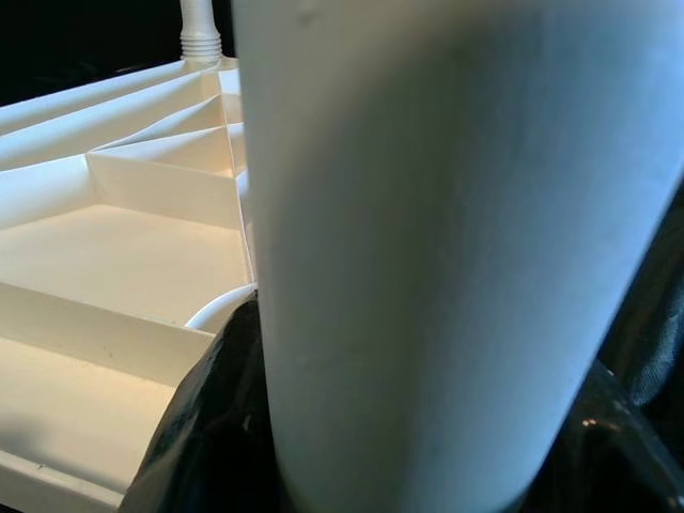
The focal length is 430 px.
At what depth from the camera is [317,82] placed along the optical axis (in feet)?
0.15

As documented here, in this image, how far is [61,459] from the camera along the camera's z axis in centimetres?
12.5

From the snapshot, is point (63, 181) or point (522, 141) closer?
point (522, 141)

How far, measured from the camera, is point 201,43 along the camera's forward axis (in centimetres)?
49.3

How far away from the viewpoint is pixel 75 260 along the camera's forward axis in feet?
0.69

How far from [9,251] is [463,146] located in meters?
0.25

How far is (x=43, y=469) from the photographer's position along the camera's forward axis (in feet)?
0.35

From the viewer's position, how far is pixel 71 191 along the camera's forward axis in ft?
0.82

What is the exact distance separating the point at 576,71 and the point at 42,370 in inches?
7.10

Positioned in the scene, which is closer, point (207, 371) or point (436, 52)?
point (436, 52)

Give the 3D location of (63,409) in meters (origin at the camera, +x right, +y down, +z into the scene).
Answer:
(-0.090, 0.051, 0.140)

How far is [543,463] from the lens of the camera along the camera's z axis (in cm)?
5.8

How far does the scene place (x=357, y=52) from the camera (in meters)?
0.04

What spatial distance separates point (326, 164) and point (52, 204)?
25.4cm

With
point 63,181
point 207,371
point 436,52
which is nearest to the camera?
point 436,52

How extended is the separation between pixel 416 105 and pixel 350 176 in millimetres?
10

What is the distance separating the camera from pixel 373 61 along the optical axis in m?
0.04

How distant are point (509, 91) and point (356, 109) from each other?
0.049 feet

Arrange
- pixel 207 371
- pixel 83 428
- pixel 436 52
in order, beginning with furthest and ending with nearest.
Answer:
1. pixel 83 428
2. pixel 207 371
3. pixel 436 52

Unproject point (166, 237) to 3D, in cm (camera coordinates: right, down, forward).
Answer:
(-9.4, -0.7, 23.0)

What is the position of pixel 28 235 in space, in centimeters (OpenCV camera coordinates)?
(-16.6, -0.8, 22.8)
